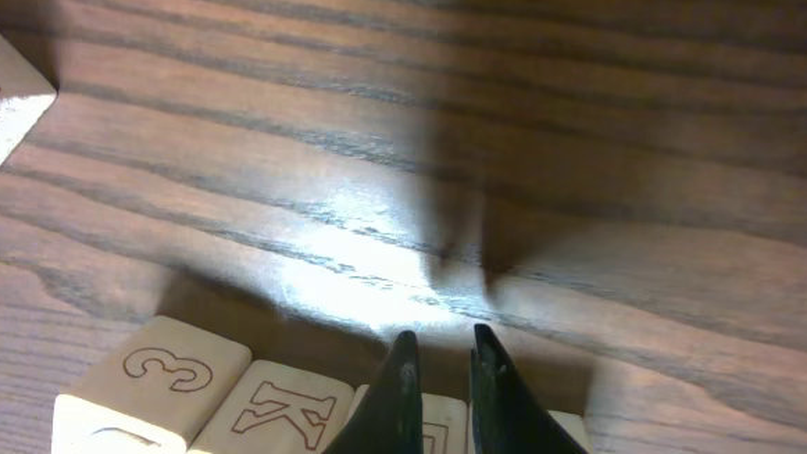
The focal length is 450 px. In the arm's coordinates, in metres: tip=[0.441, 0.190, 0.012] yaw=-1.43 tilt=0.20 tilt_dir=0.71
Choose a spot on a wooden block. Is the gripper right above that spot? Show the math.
Wooden block: at (25, 93)
Going straight down, the gripper lands at: (441, 321)
Offset right in the picture ~ -0.091 m
Offset up in the picture ~ 0.055 m
Picture right, in the arm's axes = (cos(yaw), sin(yaw)) = (cos(-1.43), sin(-1.43)) = (0.140, -0.990)
Picture up, in the arm's axes = (-sin(yaw), cos(yaw)) = (0.990, 0.140)
Move = offset right * picture right + offset up * picture up = -0.091 * (0.140, -0.990) + 0.055 * (0.990, 0.140) = (0.042, 0.098) m
Goal = tip + move = (0.441, 0.190) + (0.042, 0.098) = (0.483, 0.288) m
Distance to move = sqrt(0.042**2 + 0.098**2) = 0.107 m
Lined up (within 0.02 m)? 0.107 >= 0.02, so no
